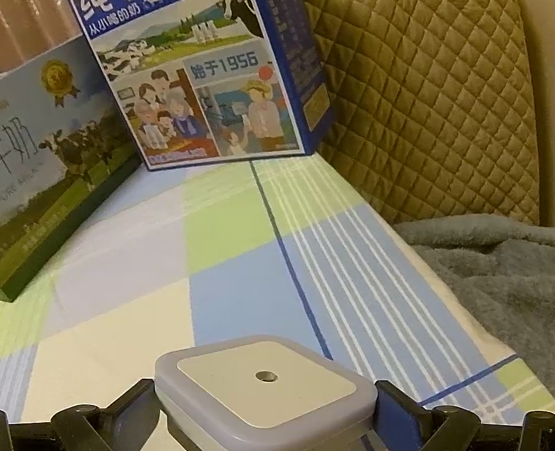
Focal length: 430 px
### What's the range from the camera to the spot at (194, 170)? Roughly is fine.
About 481 millimetres.

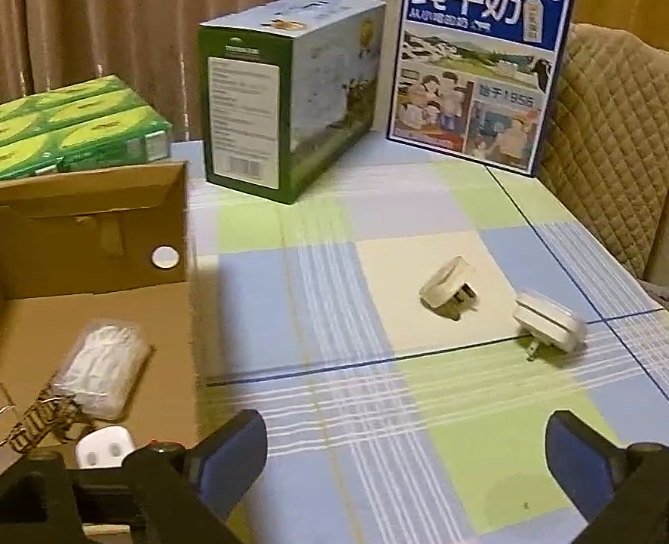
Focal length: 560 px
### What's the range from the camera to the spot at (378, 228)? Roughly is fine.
About 623 millimetres.

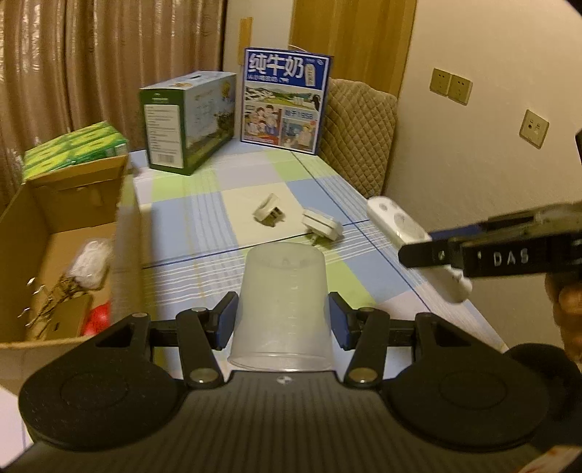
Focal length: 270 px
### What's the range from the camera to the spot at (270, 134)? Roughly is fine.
About 715 millimetres.

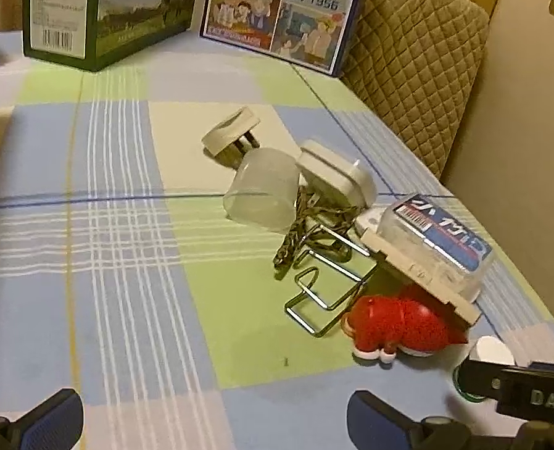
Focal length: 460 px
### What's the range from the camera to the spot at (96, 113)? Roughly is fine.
About 429 millimetres.

